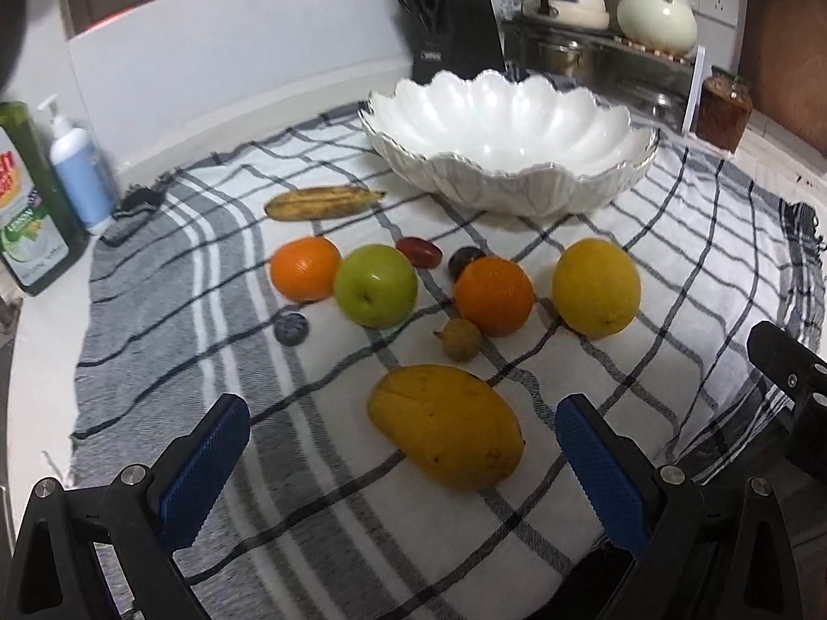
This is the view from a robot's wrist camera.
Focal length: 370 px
Check whether the tangerine @ x=495, y=291 measures more than 0.03 m from side to side. (Y/N) Answer: Y.
How far from the camera would you say the tangerine @ x=495, y=291 is (m)? Digits only. Answer: 0.196
